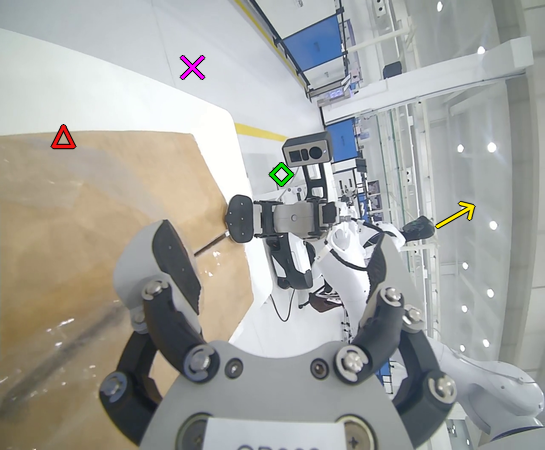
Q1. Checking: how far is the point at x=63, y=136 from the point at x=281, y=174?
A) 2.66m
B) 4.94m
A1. A

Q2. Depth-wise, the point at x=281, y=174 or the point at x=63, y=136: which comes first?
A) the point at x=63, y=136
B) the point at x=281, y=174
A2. A

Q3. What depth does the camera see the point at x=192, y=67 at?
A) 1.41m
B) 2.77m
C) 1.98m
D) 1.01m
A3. A

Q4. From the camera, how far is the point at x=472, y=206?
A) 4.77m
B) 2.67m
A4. A

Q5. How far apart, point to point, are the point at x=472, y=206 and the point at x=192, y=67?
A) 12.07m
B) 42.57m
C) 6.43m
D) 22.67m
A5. C

